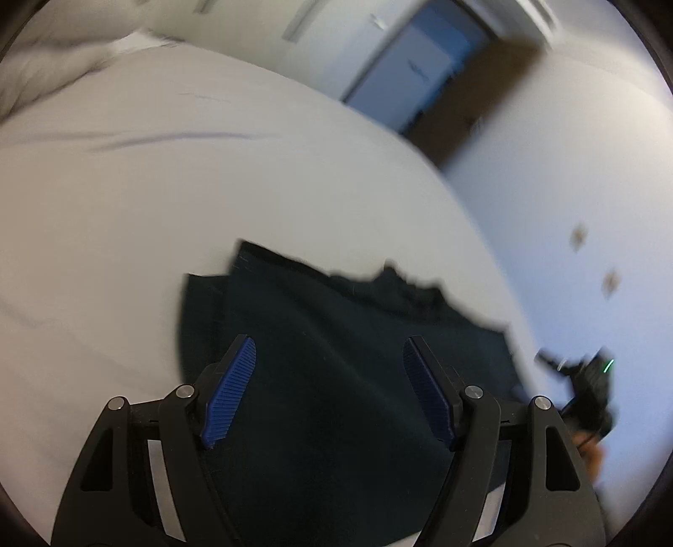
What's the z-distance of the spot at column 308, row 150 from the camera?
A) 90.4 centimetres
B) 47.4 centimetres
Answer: B
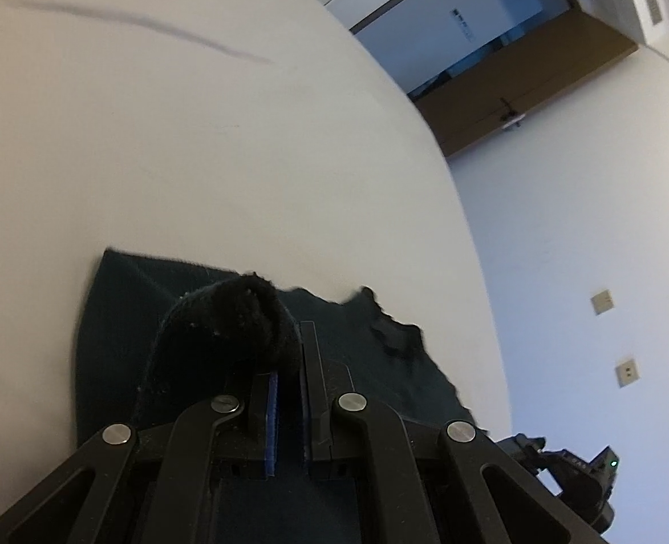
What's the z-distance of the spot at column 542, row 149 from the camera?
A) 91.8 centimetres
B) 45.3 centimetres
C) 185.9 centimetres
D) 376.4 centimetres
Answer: C
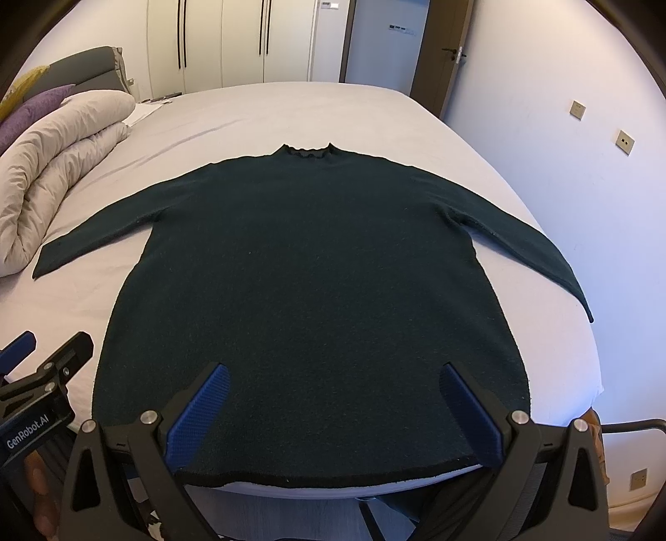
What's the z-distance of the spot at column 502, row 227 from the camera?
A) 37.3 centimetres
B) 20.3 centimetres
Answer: A
